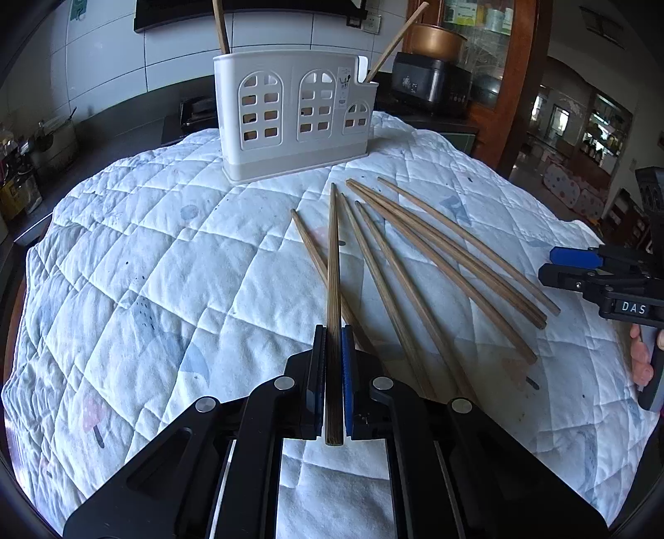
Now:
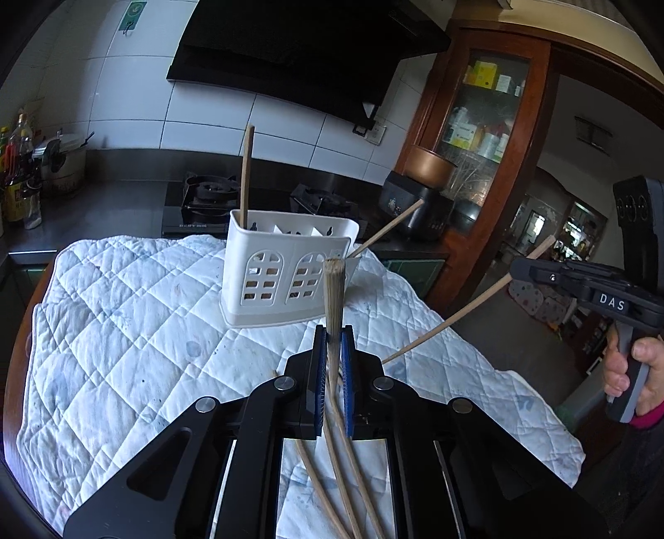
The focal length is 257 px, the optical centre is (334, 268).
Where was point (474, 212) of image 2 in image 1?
[495, 85]
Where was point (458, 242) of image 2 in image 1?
[485, 116]
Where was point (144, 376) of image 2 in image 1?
[129, 257]
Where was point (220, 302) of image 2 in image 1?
[223, 166]
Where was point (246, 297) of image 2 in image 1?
[246, 137]
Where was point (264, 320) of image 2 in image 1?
[276, 168]
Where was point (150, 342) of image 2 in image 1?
[140, 224]
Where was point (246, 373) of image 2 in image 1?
[254, 218]
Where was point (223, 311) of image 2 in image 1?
[227, 172]
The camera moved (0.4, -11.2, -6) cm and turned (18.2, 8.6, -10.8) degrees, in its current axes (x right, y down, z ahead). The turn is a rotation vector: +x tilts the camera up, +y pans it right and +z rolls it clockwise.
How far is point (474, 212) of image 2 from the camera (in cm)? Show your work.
Same point in image 1: (495, 85)
Lens distortion: too large to triangulate
Estimated depth ≈ 108.0 cm
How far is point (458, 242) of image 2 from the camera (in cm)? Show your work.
Same point in image 1: (485, 116)
Lens distortion: too large to triangulate
Estimated depth ≈ 109.5 cm
